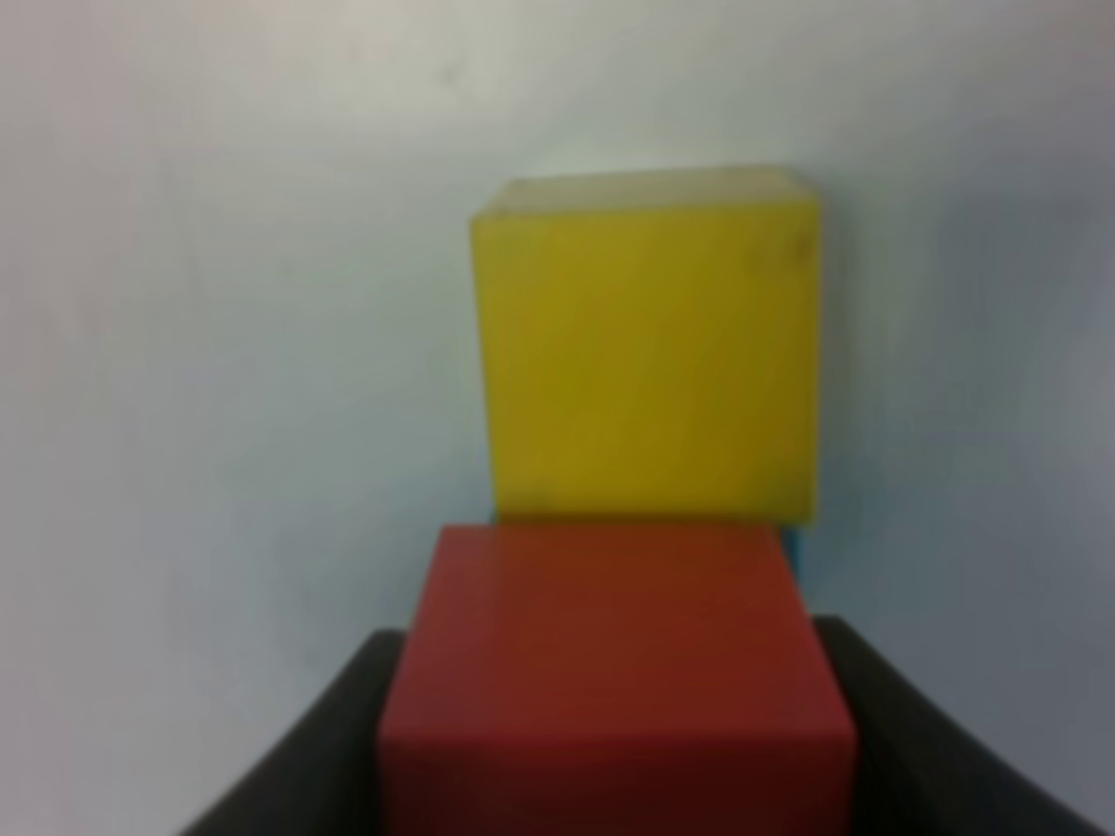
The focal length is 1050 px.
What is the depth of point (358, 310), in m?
0.17
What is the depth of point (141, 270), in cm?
16.8
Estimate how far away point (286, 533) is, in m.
0.18
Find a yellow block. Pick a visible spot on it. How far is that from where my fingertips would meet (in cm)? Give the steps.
Where the fingertips would meet: at (594, 693), depth ≈ 12.0 cm
Yellow block: at (648, 303), depth ≈ 12.8 cm
Forward = object depth - fingertip depth = 12.8 - 12.0 = 0.8 cm
Right of the fingertips ≈ 0.7 cm
Down from the fingertips ≈ -4.5 cm
Straight-line distance = √(forward² + right² + down²) = √(0.8² + 0.7² + (-4.5)²) = 4.6 cm
